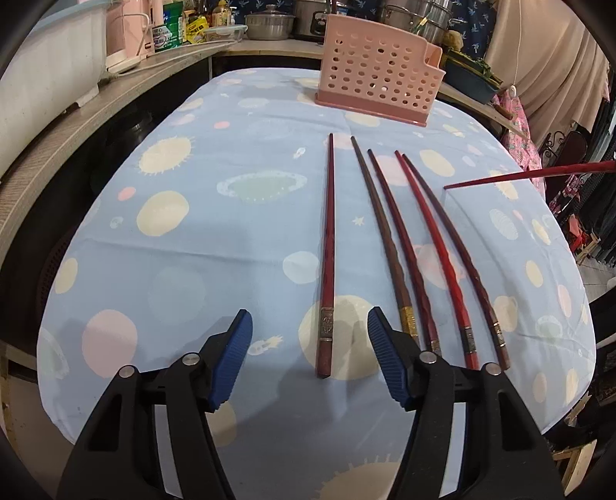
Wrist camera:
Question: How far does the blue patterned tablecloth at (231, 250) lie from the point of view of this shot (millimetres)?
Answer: 149

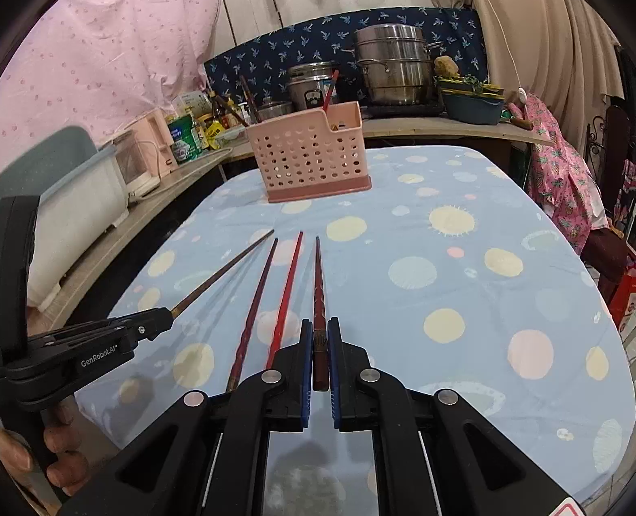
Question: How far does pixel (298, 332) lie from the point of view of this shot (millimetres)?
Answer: 214

